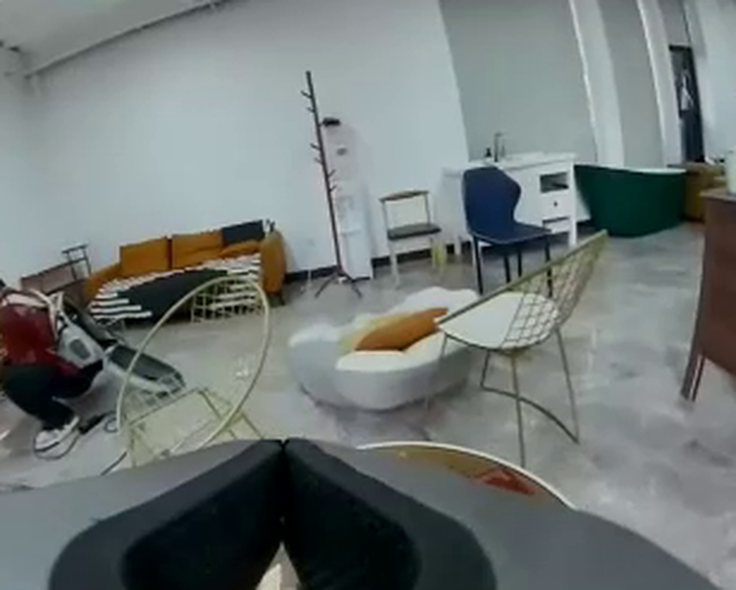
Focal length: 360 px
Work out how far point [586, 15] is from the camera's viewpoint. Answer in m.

about 2.69m

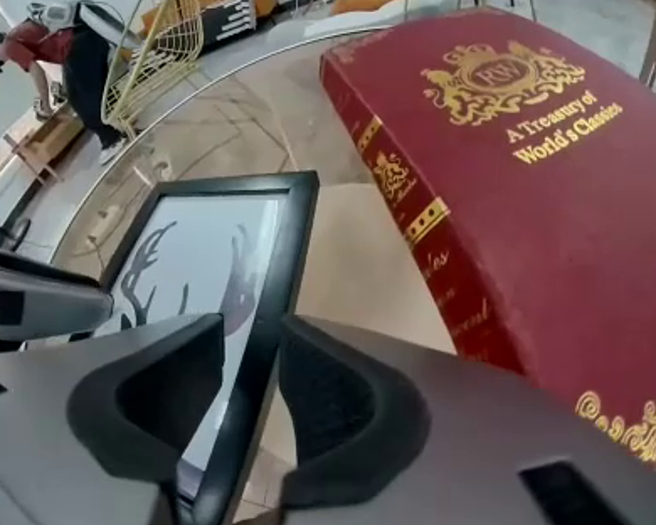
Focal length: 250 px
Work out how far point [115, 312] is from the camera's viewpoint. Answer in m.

about 0.14m

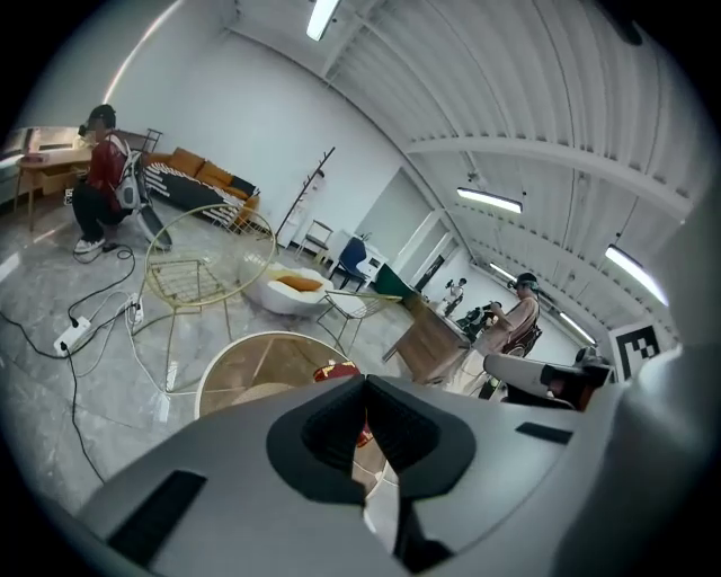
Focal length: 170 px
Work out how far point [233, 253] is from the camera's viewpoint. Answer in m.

about 1.55m

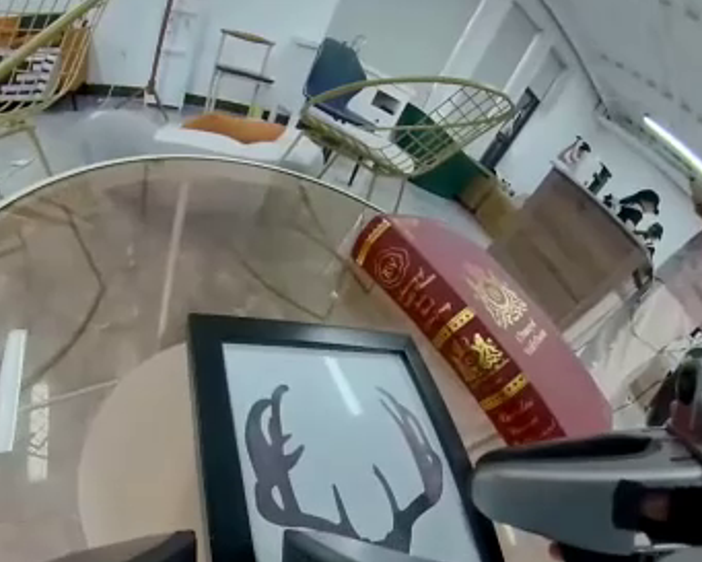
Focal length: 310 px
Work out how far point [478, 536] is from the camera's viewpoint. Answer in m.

about 0.13m

